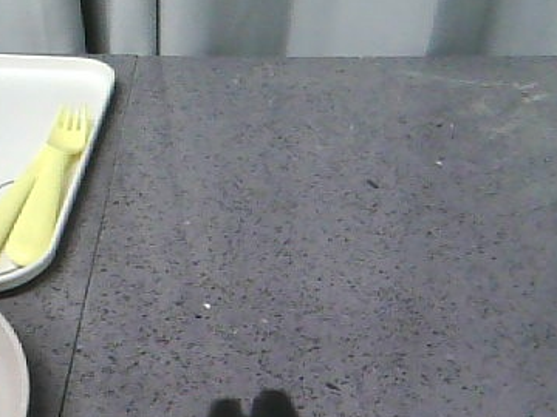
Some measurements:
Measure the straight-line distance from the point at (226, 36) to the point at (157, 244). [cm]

About 28.2 centimetres.

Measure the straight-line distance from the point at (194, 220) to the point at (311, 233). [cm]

About 7.2 centimetres.

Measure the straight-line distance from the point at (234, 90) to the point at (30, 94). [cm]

About 15.5 centimetres.

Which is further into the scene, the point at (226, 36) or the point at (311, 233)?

The point at (226, 36).

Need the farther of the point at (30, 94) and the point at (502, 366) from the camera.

The point at (30, 94).

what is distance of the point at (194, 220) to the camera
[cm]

About 46.2 centimetres.

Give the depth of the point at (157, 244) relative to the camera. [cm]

About 44.1 centimetres.

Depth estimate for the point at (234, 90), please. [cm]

About 60.2 centimetres.

